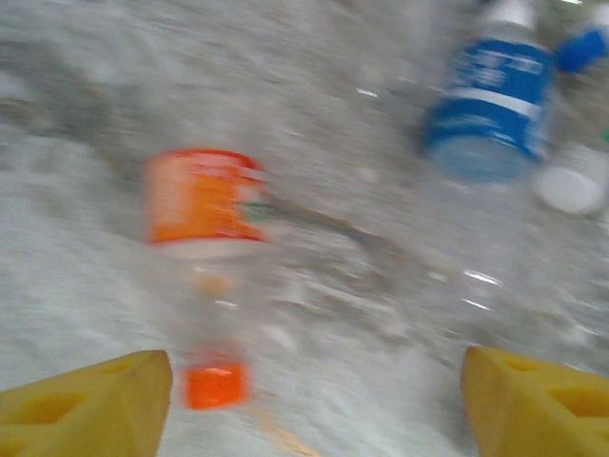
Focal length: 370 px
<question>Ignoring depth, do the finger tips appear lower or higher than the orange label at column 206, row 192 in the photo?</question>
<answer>lower</answer>
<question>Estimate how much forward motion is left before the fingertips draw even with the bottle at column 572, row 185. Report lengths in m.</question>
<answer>0.153 metres</answer>
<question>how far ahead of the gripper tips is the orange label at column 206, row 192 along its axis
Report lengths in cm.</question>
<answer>8.8 centimetres</answer>
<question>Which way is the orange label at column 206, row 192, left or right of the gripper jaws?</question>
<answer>left</answer>
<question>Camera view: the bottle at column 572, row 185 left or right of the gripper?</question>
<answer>right</answer>
